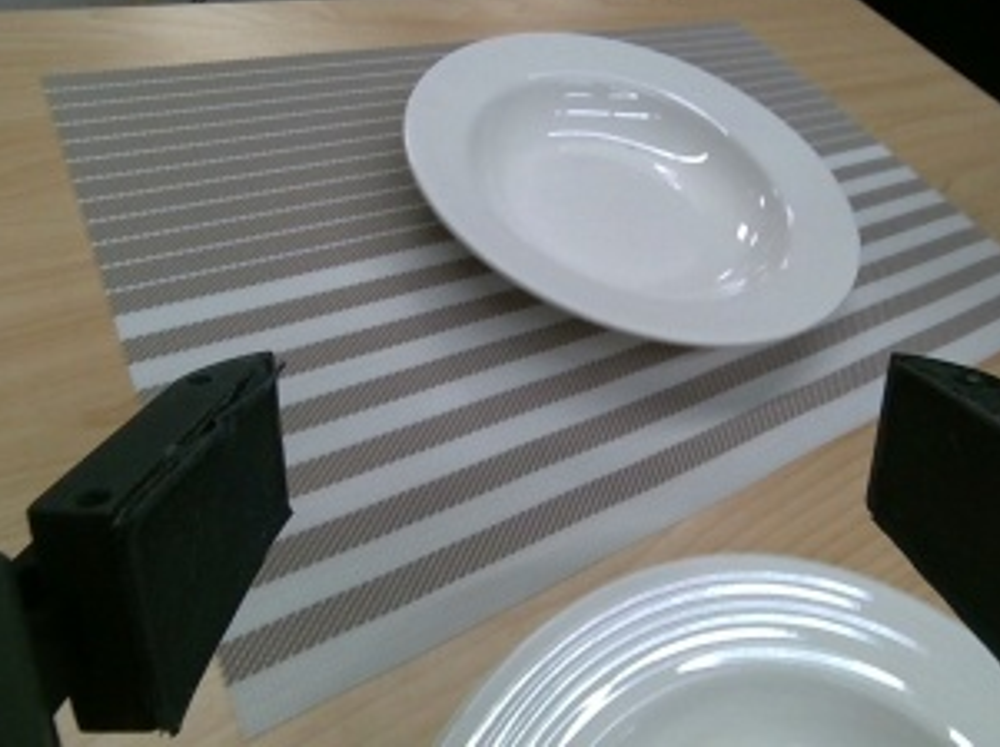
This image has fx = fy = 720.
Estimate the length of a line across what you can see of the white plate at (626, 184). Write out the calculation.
Physical size ≈ 20.6 cm
Opposite edges: (409, 100), (853, 277)
Size in the image = √((853 - 409)² + (277 - 100)²) = 478 px
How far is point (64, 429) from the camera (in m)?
0.225
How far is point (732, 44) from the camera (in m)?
0.509
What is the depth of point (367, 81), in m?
0.380
